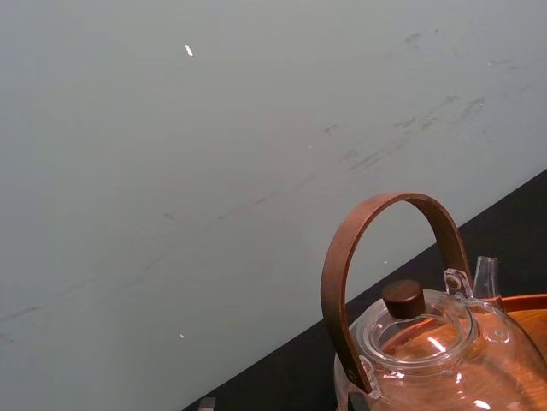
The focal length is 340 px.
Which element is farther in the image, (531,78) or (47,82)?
(531,78)

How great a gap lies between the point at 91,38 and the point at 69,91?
5.7 cm

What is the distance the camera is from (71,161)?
35.0 centimetres

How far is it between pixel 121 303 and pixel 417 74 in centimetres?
46.8

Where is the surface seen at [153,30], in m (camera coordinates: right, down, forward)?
(-0.128, -0.182, 0.350)

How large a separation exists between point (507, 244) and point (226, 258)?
347 mm

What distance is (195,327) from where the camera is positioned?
41.6 cm

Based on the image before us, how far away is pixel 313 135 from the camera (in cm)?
41.9

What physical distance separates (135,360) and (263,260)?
0.193m

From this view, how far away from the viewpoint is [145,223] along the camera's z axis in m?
0.379

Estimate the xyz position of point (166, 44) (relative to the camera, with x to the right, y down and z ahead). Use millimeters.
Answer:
(-116, -170, 356)

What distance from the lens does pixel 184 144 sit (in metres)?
0.377

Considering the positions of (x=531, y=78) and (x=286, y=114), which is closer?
(x=286, y=114)

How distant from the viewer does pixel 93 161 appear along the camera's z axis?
1.165 ft

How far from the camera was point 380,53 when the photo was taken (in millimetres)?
429

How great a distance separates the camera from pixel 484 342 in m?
0.187

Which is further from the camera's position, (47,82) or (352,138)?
(352,138)

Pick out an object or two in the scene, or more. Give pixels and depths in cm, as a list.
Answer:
- pale wall (214, 128): 38.4 cm
